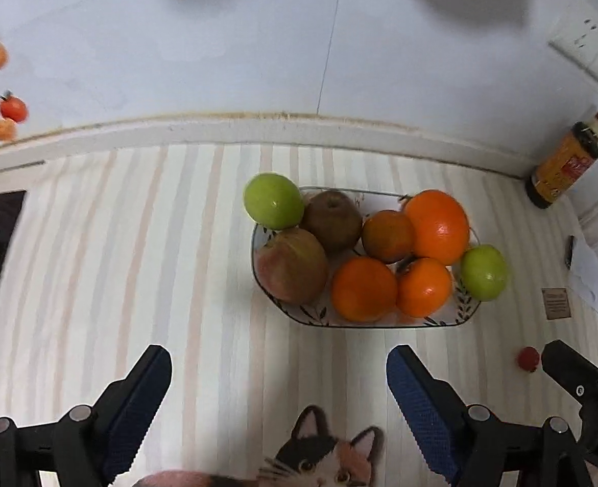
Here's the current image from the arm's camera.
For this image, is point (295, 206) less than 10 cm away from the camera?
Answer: No
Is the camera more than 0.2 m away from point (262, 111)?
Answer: Yes
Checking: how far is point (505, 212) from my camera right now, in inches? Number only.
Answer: 16.1
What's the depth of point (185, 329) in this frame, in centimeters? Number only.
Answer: 28.8
